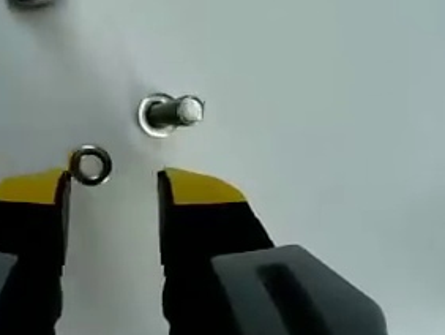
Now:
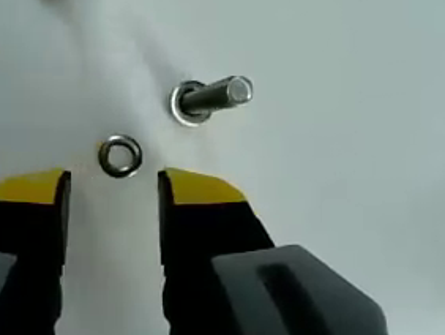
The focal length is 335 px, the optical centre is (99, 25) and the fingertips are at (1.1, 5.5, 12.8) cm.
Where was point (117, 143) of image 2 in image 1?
[88, 153]
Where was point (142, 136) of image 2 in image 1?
[114, 146]
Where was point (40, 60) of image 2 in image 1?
[16, 73]
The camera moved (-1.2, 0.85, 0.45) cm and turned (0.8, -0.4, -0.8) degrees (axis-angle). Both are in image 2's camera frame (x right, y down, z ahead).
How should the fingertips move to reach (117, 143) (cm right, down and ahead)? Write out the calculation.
Same point in image 1: (88, 153)
Lens distortion: small
With the camera's turn undone = (88, 153) rotated by (-0.8, 0.4, 0.8) degrees = (88, 158)
Shift in x = 88 - 117 = -29 px
Pixels from centre = 88 - 99 = -11 px
Depth = (focal length * move right - pixels from centre * move ahead) / shift = (335 * (-1.2) - (-11) * 0.45) / (-29) = (-402 - (-4.95)) / (-29) = -397.05 / (-29) = 13.7 cm
Right of the camera ≈ 0.8 cm
Down from the camera ≈ 5.1 cm
From the fingertips = (right, down, depth) - fingertips = (0.8, 5.1, 13.7) - (1.1, 5.5, 12.8) = (-0.3, -0.4, 0.9) cm
If I closed now, would that point be between the fingertips? maybe
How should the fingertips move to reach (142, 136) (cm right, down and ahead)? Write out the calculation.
Same point in image 1: (114, 146)
Lens distortion: small
With the camera's turn undone = (114, 146) rotated by (-0.8, 0.4, 0.8) degrees = (115, 152)
Shift in x = 115 - 142 = -27 px
Pixels from centre = 115 - 99 = 16 px
Depth = (focal length * move right - pixels from centre * move ahead) / shift = (335 * (-1.2) - 16 * 0.45) / (-27) = (-402 - 7.2) / (-27) = -409.2 / (-27) = 15.2 cm
Right of the camera ≈ 2.0 cm
Down from the camera ≈ 5.3 cm
From the fingertips = (right, down, depth) - fingertips = (2.0, 5.3, 15.2) - (1.1, 5.5, 12.8) = (0.9, -0.2, 2.4) cm
If I closed now, would that point be between the fingertips? no
